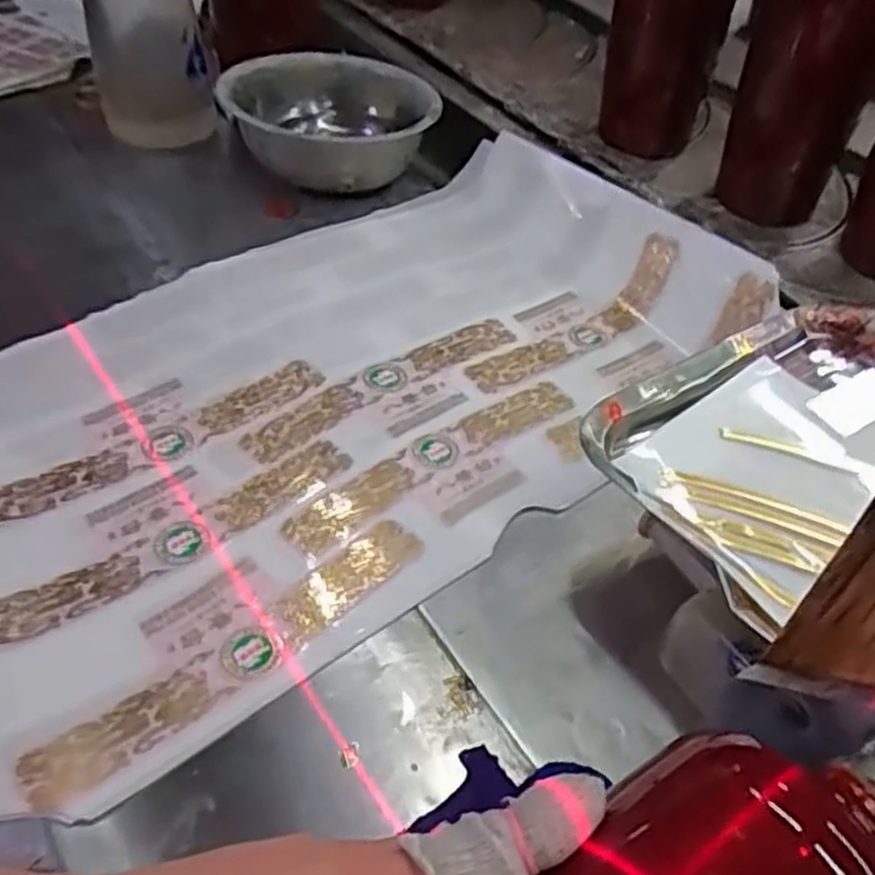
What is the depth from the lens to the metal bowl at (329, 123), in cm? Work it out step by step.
Opposite edges: (215, 95), (443, 109)
Actual size across the view ≈ 17.6 cm
Apparent size = sqrt((443 - 215)^2 + (109 - 95)^2) = 228 px
Focal length ≈ 800 px
Depth = focal length * actual size / apparent size = 800 * 17.6 / 228 = 61.8 cm
